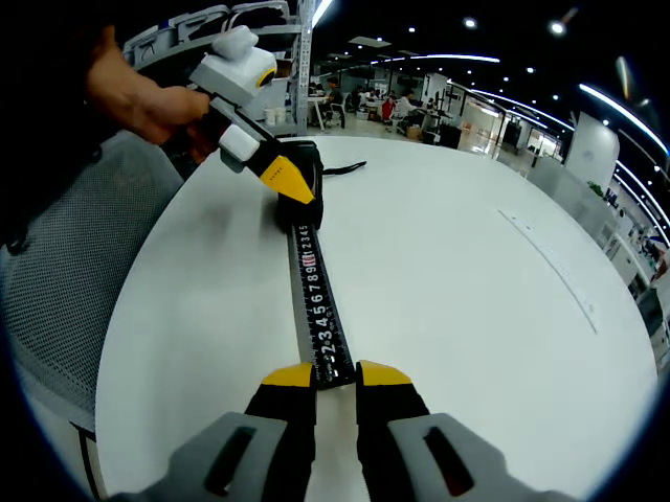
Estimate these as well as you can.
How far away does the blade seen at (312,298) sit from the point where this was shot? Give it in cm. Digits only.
15.2

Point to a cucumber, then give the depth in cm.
Not in this picture

